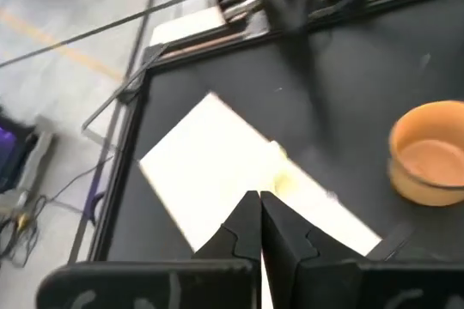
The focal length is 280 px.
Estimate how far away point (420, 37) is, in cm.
46.8
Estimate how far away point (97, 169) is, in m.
1.946
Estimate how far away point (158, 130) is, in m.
0.632
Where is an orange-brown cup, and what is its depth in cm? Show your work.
Position in the image: (448, 136)
Endpoints: (447, 100), (447, 204)
Size in pixels = 204 - 100 = 104 px
True size: about 12.5 cm
Distance from the camera = focal length * true size / size in pixels = 280 * 12.5 / 104 = 33.7 cm
